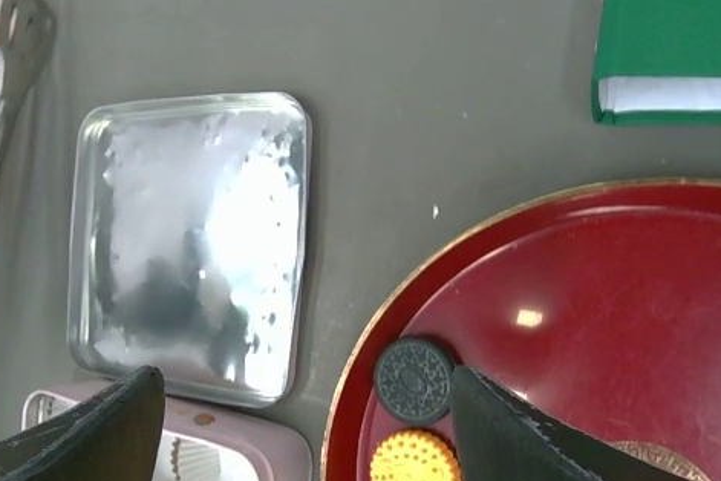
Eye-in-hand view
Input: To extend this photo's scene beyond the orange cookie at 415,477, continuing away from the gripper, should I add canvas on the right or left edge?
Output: right
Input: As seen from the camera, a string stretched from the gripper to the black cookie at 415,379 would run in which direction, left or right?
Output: right
